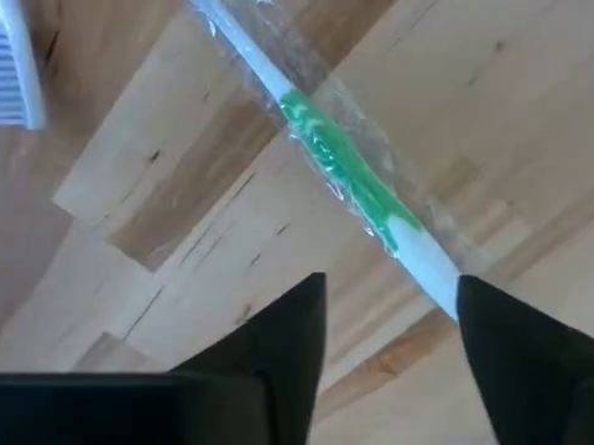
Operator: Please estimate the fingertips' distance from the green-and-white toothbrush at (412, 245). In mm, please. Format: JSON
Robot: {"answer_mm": 29}
